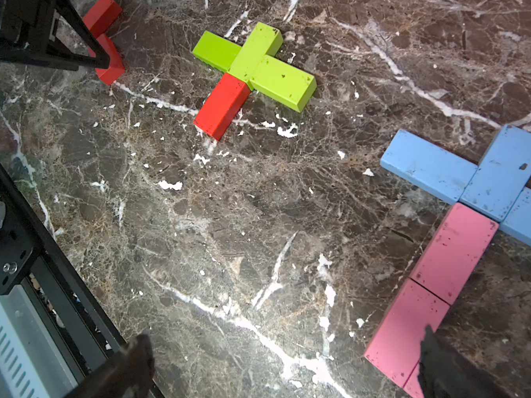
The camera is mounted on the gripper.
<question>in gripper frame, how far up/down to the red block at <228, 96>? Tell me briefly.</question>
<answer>Shift 5.2 cm up.</answer>
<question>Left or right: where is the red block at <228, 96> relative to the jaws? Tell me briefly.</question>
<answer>It's left for the red block at <228, 96>.</answer>
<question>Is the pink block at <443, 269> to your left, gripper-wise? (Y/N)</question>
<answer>N</answer>
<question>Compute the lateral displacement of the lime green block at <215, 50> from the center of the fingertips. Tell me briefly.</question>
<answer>7.7 cm left or so.</answer>
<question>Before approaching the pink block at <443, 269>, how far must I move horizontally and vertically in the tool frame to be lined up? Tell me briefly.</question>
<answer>Move the gripper 10.8 cm right and 3.5 cm down.</answer>
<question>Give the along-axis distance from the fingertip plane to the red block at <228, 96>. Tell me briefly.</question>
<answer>That'd be 21.8 cm.</answer>
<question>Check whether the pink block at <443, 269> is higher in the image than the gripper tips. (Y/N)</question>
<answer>Y.</answer>
